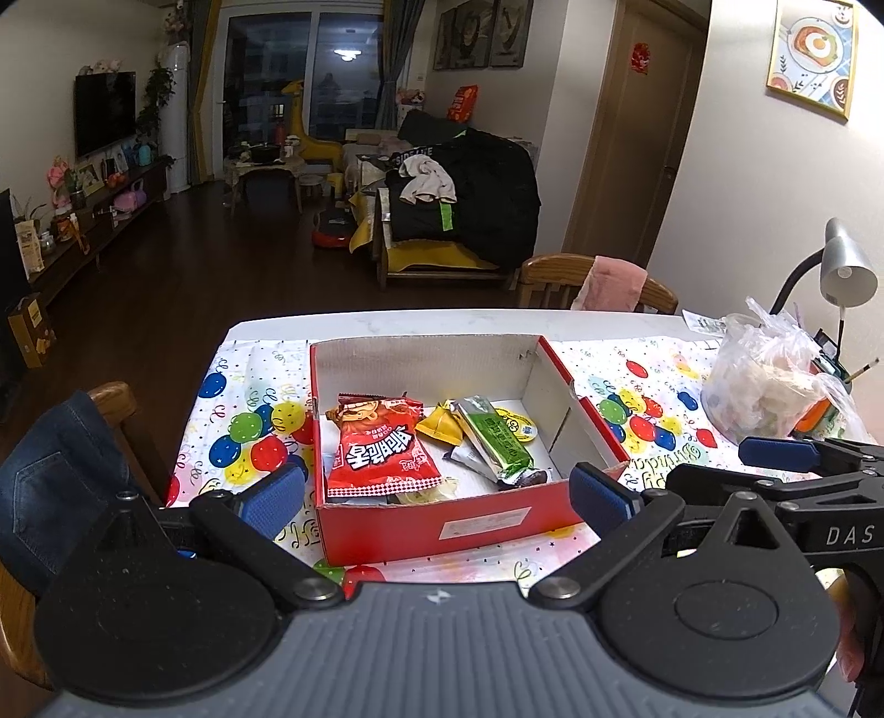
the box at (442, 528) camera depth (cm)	33.0
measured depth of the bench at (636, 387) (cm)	62.9
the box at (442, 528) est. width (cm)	29.9
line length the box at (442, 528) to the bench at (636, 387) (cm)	45.2
